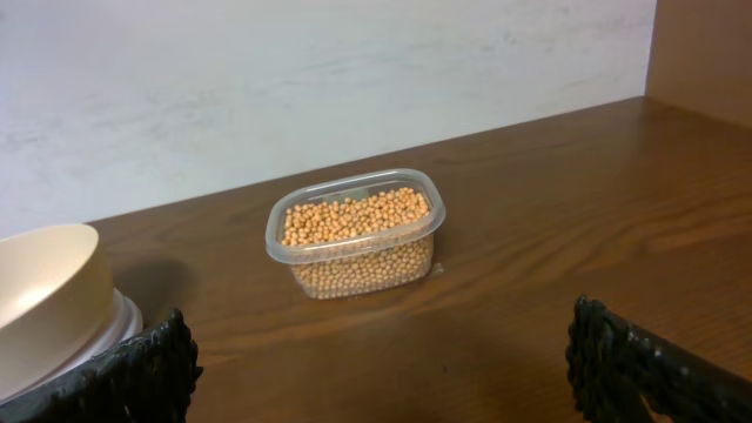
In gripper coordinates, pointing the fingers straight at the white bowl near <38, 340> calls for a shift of 0.228 m to the left and 0.116 m down.
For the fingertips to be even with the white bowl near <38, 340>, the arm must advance 0.123 m.
